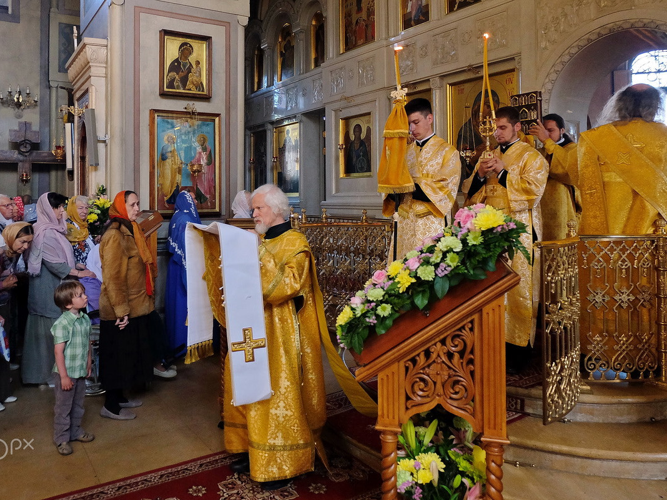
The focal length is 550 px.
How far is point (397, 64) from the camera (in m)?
3.018
